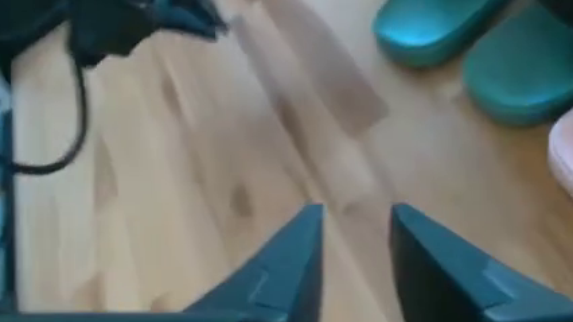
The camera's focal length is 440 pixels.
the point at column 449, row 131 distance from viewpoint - 340 mm
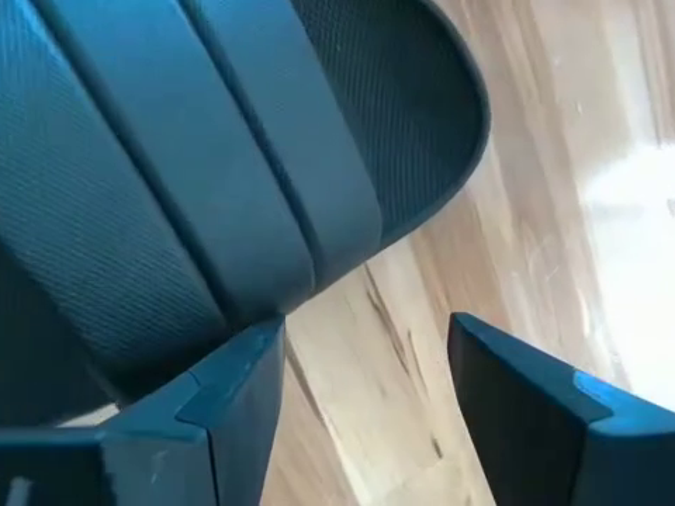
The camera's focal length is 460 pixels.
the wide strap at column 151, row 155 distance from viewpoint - 92 mm
